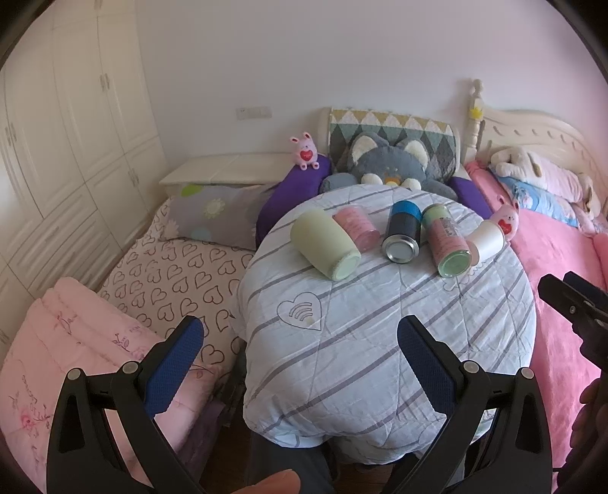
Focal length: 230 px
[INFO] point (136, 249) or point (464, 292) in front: point (464, 292)
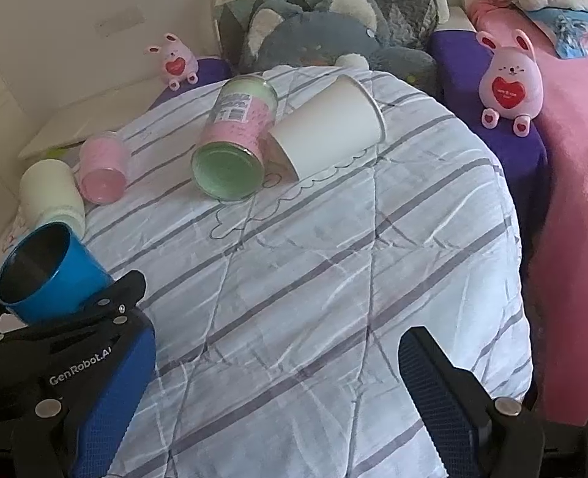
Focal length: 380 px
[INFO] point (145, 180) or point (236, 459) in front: point (236, 459)
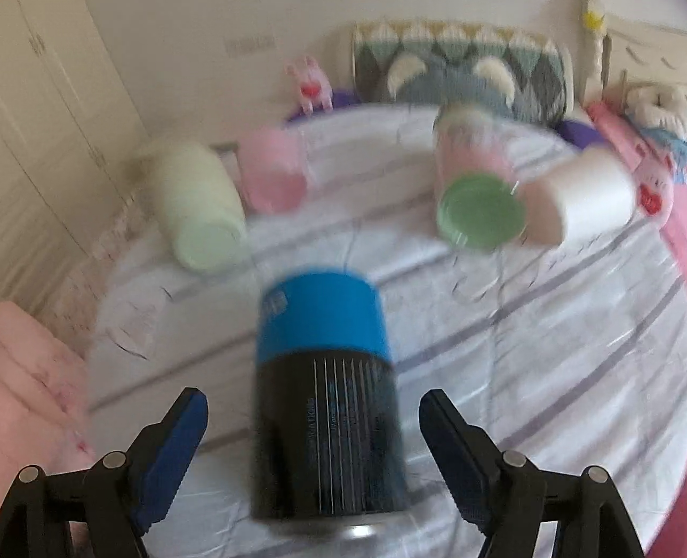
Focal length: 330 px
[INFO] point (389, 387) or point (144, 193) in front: point (389, 387)
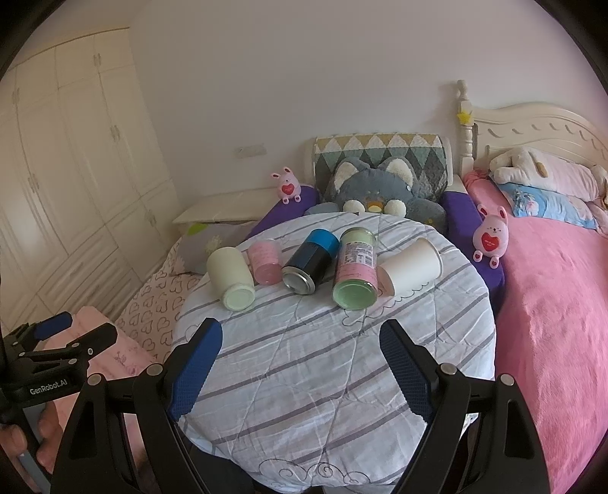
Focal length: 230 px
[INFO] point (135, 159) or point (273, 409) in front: point (273, 409)
